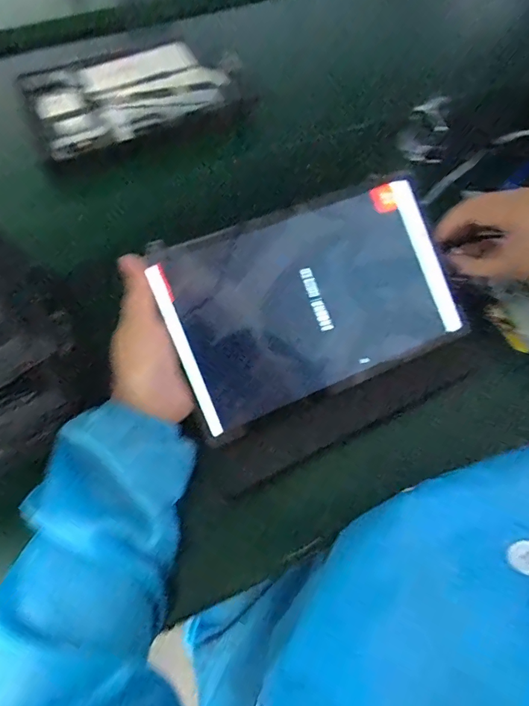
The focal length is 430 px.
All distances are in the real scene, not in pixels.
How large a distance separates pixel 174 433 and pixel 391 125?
45.8 cm

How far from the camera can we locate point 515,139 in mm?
479

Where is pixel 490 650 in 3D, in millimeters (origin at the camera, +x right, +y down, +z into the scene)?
(99, 131, 189)

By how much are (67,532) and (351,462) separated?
216 mm

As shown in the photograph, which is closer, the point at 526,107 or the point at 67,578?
the point at 67,578

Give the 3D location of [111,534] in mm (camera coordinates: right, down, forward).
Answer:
(-89, 106, 251)

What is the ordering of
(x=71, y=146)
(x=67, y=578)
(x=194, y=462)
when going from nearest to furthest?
(x=67, y=578) → (x=194, y=462) → (x=71, y=146)

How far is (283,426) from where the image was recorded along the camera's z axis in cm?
34.6

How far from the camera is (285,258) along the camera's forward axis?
0.340 m

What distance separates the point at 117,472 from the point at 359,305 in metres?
0.219

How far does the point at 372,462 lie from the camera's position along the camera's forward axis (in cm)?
35.9

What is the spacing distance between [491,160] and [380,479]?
414 mm

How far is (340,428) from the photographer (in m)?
0.355

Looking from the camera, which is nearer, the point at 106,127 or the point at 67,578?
the point at 67,578

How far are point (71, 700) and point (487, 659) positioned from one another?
0.199 m

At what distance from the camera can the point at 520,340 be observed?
1.293 ft

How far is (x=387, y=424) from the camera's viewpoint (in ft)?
1.176

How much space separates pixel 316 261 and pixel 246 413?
0.437ft

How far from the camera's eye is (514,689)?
0.568 ft

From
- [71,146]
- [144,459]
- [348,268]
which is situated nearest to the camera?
[144,459]

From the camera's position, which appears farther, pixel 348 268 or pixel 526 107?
pixel 526 107

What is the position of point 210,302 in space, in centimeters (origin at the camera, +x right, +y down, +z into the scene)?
(-4.2, -3.9, 33.3)

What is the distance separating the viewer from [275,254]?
0.340 meters
